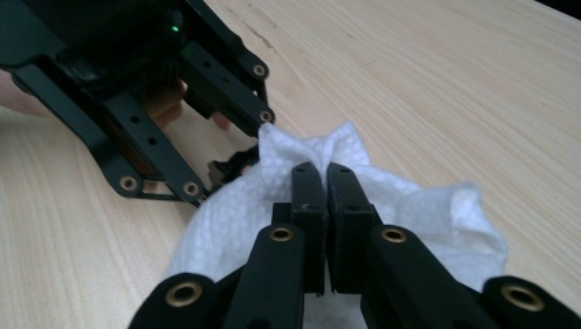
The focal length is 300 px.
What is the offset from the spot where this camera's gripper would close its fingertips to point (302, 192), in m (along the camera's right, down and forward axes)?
(-0.006, 0.001, -0.031)

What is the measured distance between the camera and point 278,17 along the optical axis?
322 millimetres

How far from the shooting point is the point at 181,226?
6.95 inches

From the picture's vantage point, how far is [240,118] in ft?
0.47

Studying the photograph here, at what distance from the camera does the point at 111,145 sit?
10.9 centimetres

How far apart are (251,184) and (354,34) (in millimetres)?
263

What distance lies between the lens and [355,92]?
0.25 metres

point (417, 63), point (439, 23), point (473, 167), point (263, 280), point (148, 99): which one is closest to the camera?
point (263, 280)

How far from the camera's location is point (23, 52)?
9.8cm

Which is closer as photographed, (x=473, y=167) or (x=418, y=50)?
(x=473, y=167)

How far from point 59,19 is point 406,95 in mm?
236

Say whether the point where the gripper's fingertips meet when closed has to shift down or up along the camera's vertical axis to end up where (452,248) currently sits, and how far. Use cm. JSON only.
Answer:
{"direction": "down", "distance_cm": 2.1}

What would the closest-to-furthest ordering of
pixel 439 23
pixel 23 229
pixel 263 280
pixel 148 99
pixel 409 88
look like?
pixel 263 280 → pixel 148 99 → pixel 23 229 → pixel 409 88 → pixel 439 23

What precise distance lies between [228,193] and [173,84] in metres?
0.09

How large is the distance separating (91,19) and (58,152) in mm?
146

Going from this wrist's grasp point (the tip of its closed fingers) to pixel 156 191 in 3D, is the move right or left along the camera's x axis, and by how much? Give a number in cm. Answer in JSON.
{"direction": "left", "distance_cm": 6.3}

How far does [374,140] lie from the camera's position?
22.3 cm

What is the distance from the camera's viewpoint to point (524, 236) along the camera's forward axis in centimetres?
18.2

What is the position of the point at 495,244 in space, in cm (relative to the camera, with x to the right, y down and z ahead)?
(7.2, 2.8, 10.3)

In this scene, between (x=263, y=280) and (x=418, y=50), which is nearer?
(x=263, y=280)

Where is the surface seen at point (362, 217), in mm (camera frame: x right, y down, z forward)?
(17, 13, 71)

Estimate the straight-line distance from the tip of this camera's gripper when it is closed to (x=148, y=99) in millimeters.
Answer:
98

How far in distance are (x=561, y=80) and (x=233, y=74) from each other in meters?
0.31

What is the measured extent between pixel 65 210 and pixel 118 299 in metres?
0.07

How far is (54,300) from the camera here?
15.1 centimetres

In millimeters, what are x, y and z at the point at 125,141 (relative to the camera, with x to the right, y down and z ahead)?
(-64, -9, 116)
